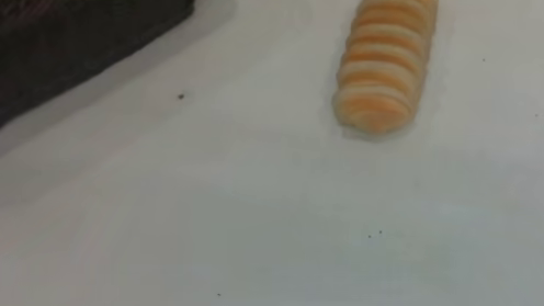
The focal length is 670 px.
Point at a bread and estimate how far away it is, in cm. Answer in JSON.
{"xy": [383, 56], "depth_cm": 48.8}
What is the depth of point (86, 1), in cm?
46.1
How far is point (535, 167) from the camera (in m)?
0.496
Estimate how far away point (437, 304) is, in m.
0.450
